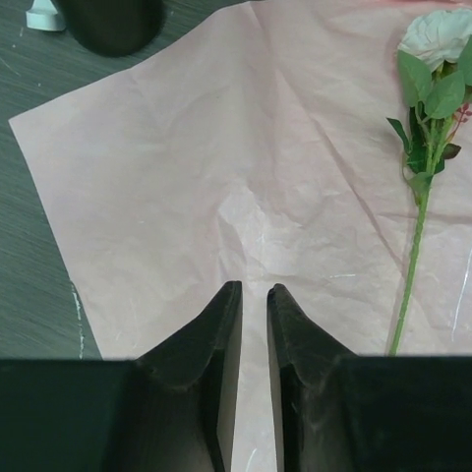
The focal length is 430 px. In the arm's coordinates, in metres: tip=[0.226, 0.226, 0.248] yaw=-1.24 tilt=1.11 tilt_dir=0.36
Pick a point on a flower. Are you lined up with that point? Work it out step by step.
Flower: pixel (435, 39)
Where the gripper would land if lowered vertically: (271, 323)
Offset right in the picture ≈ 0.149 m
Offset up in the picture ≈ 0.242 m
Picture right, in the arm's axes = (cos(yaw), sin(yaw)) = (cos(-1.24), sin(-1.24)) = (0.325, -0.946)
Picture up, in the arm's axes = (-sin(yaw), cos(yaw)) = (0.946, 0.325)
Move = offset right × picture right + offset up × picture up = 0.149 × (0.325, -0.946) + 0.242 × (0.946, 0.325) = (0.277, -0.062) m
Goal = tip + move = (0.226, 0.226) + (0.277, -0.062) = (0.503, 0.164) m
Length of the move = √(0.277² + (-0.062)²) = 0.284 m
Lined up (within 0.02 m)? 0.284 ≥ 0.02, so no
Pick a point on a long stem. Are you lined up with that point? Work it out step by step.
Long stem: pixel (423, 202)
Where the gripper would land if lowered vertically: (271, 323)
Offset right in the picture ≈ 0.134 m
Offset up in the picture ≈ 0.102 m
Picture right, in the arm's axes = (cos(yaw), sin(yaw)) = (cos(-1.24), sin(-1.24)) = (0.325, -0.946)
Picture up, in the arm's axes = (-sin(yaw), cos(yaw)) = (0.946, 0.325)
Move = offset right × picture right + offset up × picture up = 0.134 × (0.325, -0.946) + 0.102 × (0.946, 0.325) = (0.140, -0.094) m
Goal = tip + move = (0.226, 0.226) + (0.140, -0.094) = (0.366, 0.132) m
Length of the move = √(0.140² + (-0.094)²) = 0.169 m
Lined up (within 0.02 m)? 0.169 ≥ 0.02, so no
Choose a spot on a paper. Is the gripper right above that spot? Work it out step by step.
Paper: pixel (214, 159)
Where the gripper would land if lowered vertically: (271, 323)
Offset right in the picture ≈ -0.051 m
Offset up in the picture ≈ 0.152 m
Picture right, in the arm's axes = (cos(yaw), sin(yaw)) = (cos(-1.24), sin(-1.24)) = (0.325, -0.946)
Picture up, in the arm's axes = (-sin(yaw), cos(yaw)) = (0.946, 0.325)
Move = offset right × picture right + offset up × picture up = -0.051 × (0.325, -0.946) + 0.152 × (0.946, 0.325) = (0.127, 0.098) m
Goal = tip + move = (0.226, 0.226) + (0.127, 0.098) = (0.353, 0.324) m
Length of the move = √(0.127² + 0.098²) = 0.160 m
Lined up (within 0.02 m)? 0.160 ≥ 0.02, so no
